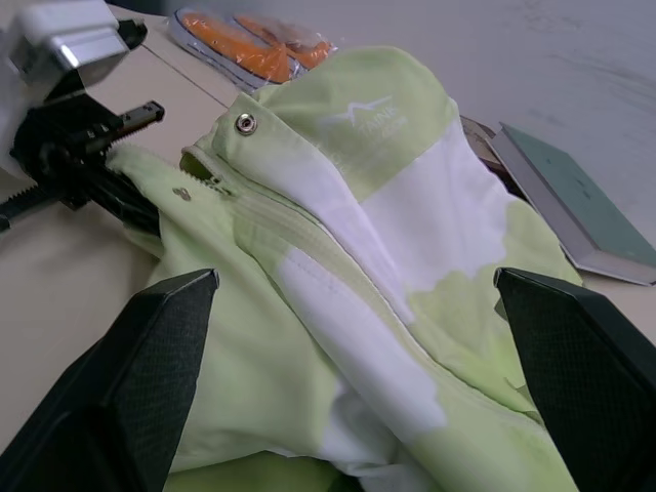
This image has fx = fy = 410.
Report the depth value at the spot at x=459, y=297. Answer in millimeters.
241

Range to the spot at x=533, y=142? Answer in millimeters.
605

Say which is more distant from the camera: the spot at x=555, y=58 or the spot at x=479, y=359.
spot at x=555, y=58

